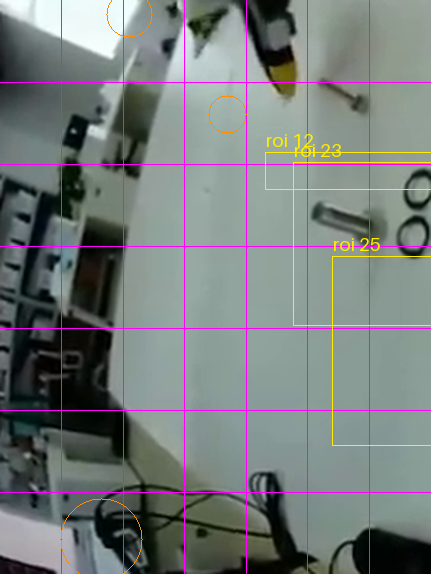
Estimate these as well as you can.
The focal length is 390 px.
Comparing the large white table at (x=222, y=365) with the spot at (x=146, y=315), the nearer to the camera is the large white table at (x=222, y=365).
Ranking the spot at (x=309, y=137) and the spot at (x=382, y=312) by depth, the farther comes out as the spot at (x=309, y=137).
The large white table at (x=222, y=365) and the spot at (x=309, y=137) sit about 32.9 cm from each other.
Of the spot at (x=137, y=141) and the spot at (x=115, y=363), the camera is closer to the spot at (x=115, y=363).
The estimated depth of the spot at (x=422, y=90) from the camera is 27.6 cm.
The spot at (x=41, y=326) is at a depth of 524.5 cm.
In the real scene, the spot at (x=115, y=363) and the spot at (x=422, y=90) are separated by 105.9 cm, point to point.
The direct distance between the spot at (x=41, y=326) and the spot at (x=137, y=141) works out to 312.1 cm.
